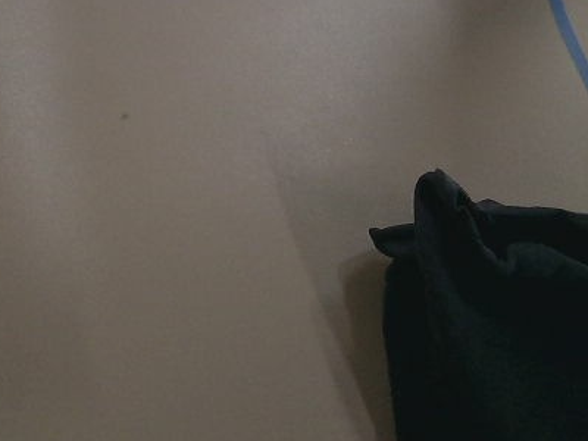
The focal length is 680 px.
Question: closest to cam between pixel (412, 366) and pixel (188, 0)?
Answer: pixel (412, 366)

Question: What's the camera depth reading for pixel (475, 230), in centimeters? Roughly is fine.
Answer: around 32 centimeters

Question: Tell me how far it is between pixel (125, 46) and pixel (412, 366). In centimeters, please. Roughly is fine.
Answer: around 22 centimeters

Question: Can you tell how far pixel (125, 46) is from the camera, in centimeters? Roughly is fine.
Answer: around 35 centimeters

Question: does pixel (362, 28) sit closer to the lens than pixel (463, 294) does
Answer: no

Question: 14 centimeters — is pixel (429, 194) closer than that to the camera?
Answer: no

